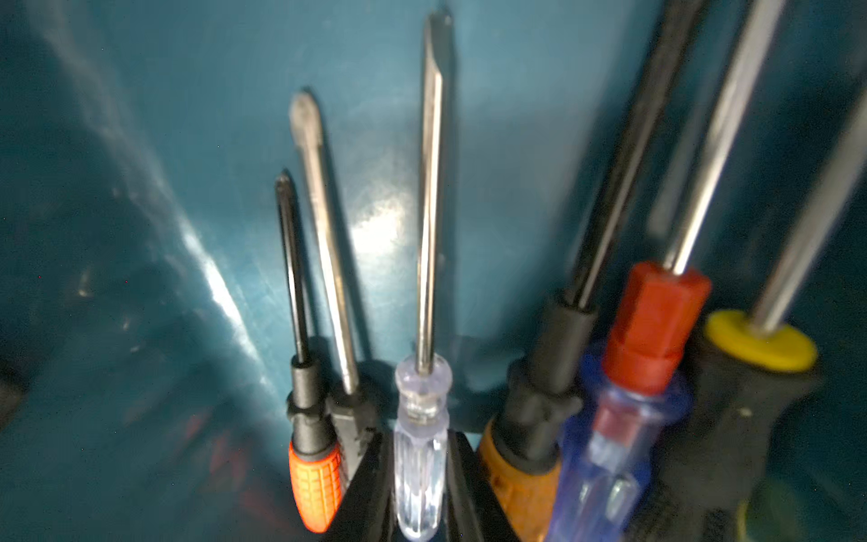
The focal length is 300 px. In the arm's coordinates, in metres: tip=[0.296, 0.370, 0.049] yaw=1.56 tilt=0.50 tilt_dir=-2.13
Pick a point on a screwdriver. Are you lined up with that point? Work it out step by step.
Screwdriver: pixel (419, 460)
Where the gripper would land: (423, 448)
Error right in the picture ≈ 0.001 m
Error up in the picture ≈ 0.000 m
Picture right, in the arm's axes = (cos(yaw), sin(yaw)) = (cos(1.56), sin(1.56)) = (0.011, 1.000)
Picture up, in the arm's axes = (-sin(yaw), cos(yaw)) = (-1.000, 0.011)
Move = error right × picture right + error up × picture up = 0.001 × (0.011, 1.000) + 0.000 × (-1.000, 0.011) = (0.000, 0.001) m
Target = tip + move = (0.296, 0.370) + (0.000, 0.001) = (0.296, 0.371) m
Distance to move = √(0.000² + 0.001²) = 0.001 m
Lined up (within 0.02 m)? 0.001 < 0.02, so yes
